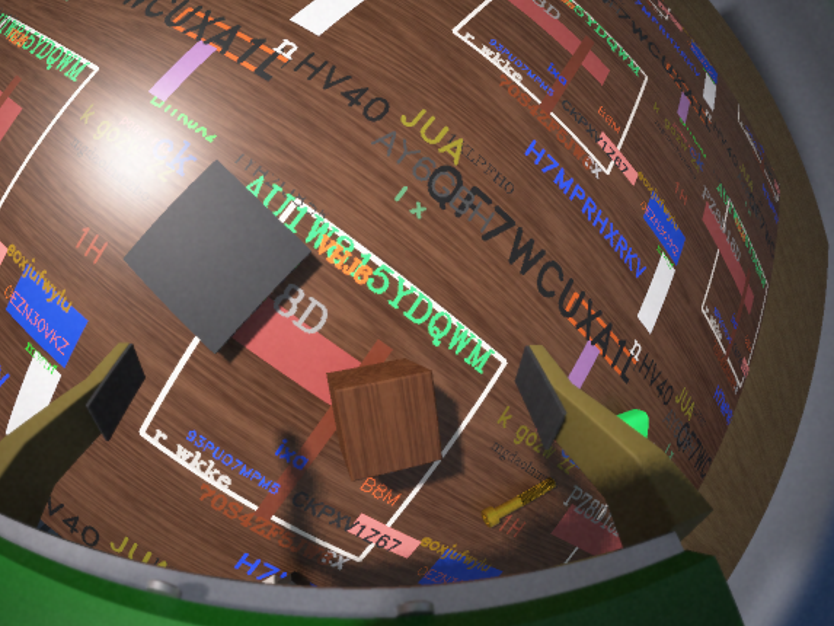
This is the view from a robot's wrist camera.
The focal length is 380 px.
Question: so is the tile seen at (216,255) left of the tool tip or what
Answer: yes

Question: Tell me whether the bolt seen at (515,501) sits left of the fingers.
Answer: no

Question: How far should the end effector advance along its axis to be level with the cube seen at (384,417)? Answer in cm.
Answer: The cube seen at (384,417): 2.6 centimeters.

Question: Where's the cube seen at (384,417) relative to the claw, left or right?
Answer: Right!

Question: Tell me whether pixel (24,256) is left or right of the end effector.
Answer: Left, that's it.

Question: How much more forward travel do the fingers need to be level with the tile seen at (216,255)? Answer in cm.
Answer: About 7.5 centimeters.

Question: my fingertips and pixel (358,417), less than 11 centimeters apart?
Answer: yes

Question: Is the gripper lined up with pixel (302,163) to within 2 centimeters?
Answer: no

